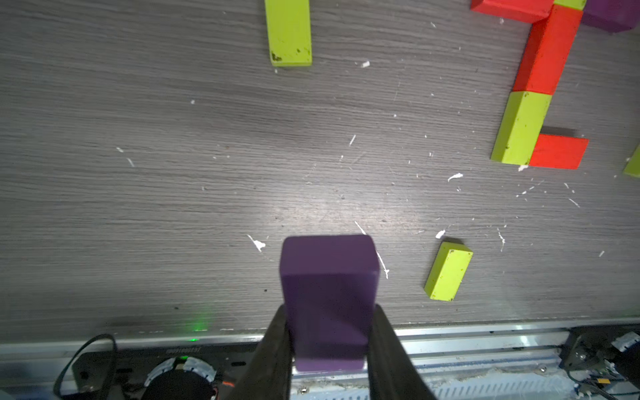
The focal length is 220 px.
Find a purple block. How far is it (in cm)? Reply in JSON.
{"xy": [330, 268], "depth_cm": 6.6}
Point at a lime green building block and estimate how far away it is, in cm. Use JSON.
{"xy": [527, 104], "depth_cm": 19.3}
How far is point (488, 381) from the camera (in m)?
0.319
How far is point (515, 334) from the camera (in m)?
0.303
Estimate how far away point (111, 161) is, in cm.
17.9
